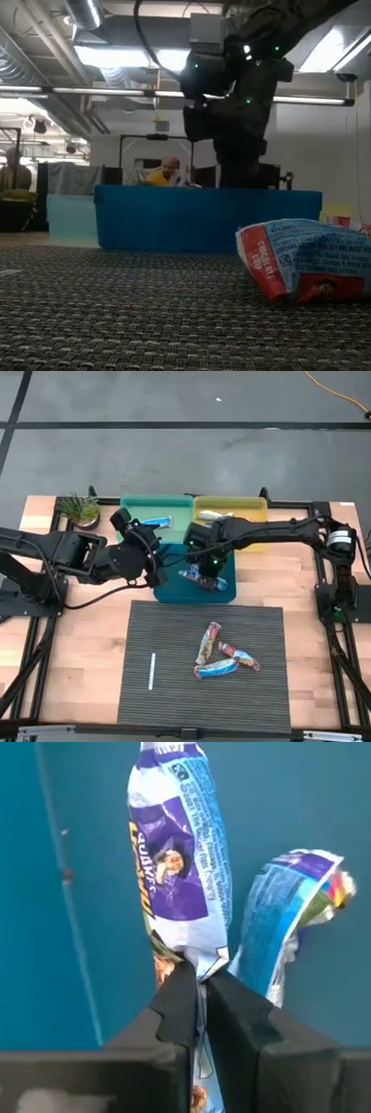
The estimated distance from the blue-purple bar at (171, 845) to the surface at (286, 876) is 1.7 inches.
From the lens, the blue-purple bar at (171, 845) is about 3.3 inches away.
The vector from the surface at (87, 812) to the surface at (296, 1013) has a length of 5.5 inches.
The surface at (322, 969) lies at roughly 6.1 inches from the camera.
